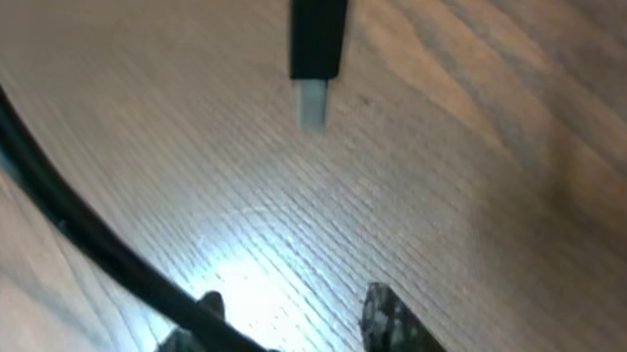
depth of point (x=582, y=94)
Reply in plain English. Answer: From the viewpoint of this photo, point (x=582, y=94) is 6.7 inches away.
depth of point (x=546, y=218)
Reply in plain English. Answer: From the viewpoint of this photo, point (x=546, y=218) is 6.6 inches away.
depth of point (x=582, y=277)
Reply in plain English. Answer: From the viewpoint of this photo, point (x=582, y=277) is 6.4 inches away.
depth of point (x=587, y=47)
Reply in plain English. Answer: From the viewpoint of this photo, point (x=587, y=47) is 6.7 inches away.
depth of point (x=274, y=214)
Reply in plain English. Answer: From the viewpoint of this photo, point (x=274, y=214) is 7.8 inches away.
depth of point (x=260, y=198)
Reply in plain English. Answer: From the viewpoint of this photo, point (x=260, y=198) is 7.9 inches away.
